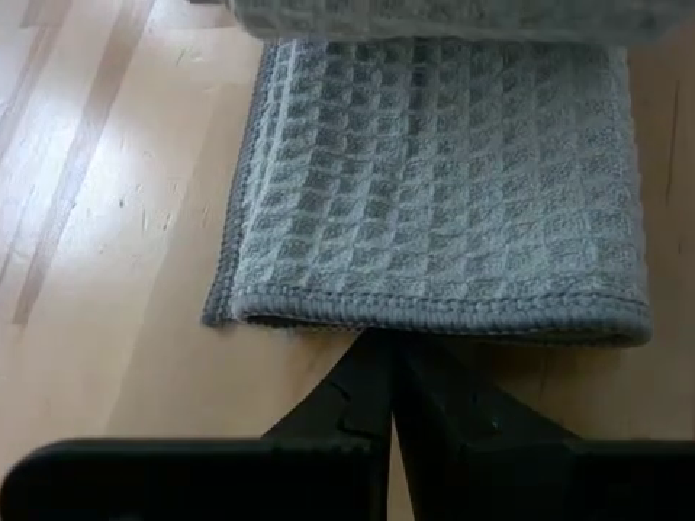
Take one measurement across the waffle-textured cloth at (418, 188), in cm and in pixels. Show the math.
Real size ≈ 8.7 cm
Opposite edges: (234, 182), (637, 196)
Size in the image = √((637 − 234)² + (196 − 182)²) = 403 px
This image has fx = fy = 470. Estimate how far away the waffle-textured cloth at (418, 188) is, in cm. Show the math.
Depth = focal length × real size ÷ size in the image = 470 × 8.7 ÷ 403 = 10.1 cm
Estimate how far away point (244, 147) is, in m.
0.117
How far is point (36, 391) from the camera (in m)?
0.115
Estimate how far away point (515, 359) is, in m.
0.097
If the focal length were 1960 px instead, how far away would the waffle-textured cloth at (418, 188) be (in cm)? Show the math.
Depth = focal length × real size ÷ size in the image = 1960 × 8.7 ÷ 403 = 42.3 cm
